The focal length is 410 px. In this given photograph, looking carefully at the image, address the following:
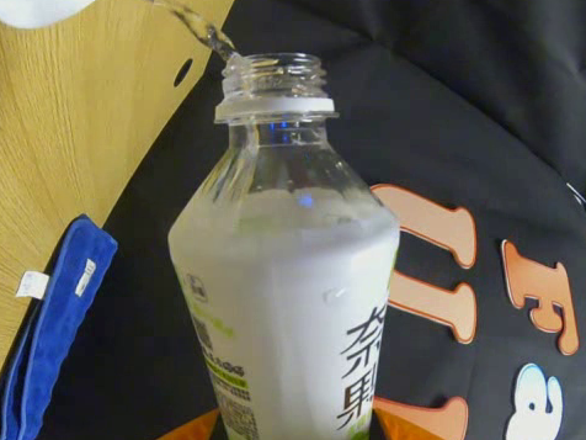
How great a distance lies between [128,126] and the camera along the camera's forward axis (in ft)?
1.469

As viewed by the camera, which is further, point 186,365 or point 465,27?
point 465,27

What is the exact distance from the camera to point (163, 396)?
0.468 meters

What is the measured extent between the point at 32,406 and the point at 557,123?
54.23 inches

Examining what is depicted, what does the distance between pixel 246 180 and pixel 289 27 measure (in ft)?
2.636

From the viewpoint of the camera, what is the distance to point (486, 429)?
59.6 cm

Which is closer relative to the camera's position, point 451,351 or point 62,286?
point 62,286

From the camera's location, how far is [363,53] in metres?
0.820

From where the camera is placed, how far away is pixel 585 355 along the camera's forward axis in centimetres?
85.6

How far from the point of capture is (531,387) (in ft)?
2.294

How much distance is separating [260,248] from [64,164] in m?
0.309

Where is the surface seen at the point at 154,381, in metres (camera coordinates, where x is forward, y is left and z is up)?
(0.475, 0.188, -0.245)

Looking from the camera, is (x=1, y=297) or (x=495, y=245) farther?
(x=495, y=245)

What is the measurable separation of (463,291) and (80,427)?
27.63 inches

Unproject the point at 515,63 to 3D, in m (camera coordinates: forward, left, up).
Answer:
(0.842, -0.572, 0.466)

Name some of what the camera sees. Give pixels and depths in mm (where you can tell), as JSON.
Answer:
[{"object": "water bottle", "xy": [287, 303]}, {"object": "blue cloth", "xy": [46, 351], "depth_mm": 364}]

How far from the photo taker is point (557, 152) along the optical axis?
1072mm

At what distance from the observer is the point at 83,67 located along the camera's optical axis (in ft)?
0.801
